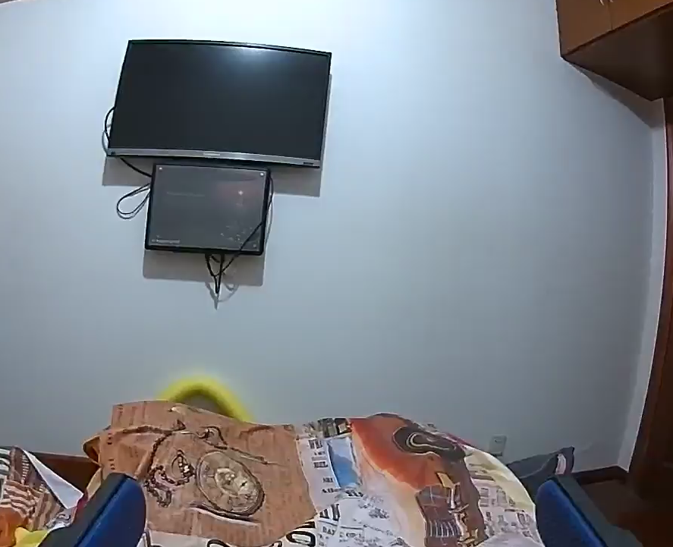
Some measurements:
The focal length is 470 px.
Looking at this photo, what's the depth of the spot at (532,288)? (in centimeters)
Roughly 181.6 cm from the viewpoint.

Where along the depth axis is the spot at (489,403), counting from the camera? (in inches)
About 70.4 in.

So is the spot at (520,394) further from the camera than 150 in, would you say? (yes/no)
no

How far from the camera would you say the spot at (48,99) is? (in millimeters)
1394 mm from the camera.

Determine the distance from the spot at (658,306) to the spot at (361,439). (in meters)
approx 1.815 m

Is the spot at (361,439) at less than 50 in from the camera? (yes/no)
yes

